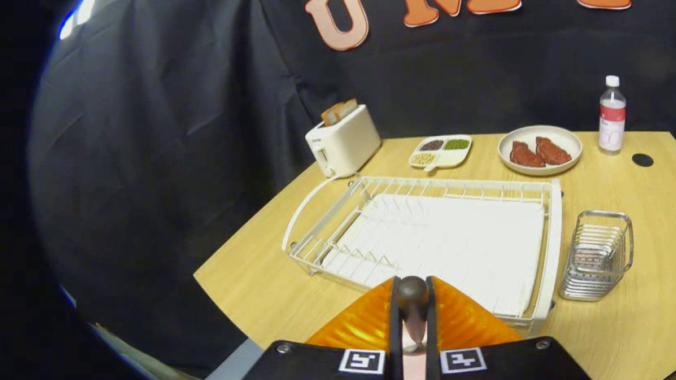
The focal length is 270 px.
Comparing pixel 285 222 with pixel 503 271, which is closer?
pixel 503 271

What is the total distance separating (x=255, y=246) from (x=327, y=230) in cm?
20.4

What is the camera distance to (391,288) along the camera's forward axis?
0.412 ft

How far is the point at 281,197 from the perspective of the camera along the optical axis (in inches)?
31.08

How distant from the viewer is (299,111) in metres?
1.098

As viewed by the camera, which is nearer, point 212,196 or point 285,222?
point 285,222

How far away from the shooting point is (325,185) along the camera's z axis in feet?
2.444

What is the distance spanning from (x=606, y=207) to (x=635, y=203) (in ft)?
0.209

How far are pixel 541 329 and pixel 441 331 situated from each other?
0.249 metres

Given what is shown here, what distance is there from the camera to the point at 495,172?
0.484m

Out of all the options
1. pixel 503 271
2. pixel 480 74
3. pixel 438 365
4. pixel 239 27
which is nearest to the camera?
pixel 438 365

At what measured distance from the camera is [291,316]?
397 mm

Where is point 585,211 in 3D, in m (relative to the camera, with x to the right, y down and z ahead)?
(0.279, 0.038, 0.209)

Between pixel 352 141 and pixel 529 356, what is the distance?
0.686 meters

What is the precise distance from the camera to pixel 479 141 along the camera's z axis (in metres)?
0.617

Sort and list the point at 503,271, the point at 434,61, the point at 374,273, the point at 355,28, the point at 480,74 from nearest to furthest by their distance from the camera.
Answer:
the point at 503,271 → the point at 374,273 → the point at 480,74 → the point at 434,61 → the point at 355,28

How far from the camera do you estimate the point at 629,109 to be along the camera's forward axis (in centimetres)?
32.9

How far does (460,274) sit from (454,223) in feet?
0.386

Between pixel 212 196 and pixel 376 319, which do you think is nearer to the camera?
pixel 376 319

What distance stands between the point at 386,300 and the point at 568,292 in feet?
0.836

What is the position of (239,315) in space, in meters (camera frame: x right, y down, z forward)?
(-0.210, 0.274, 0.440)

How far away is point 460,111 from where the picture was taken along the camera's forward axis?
0.706 metres

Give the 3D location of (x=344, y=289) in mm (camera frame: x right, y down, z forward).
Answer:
(2, 183, 407)
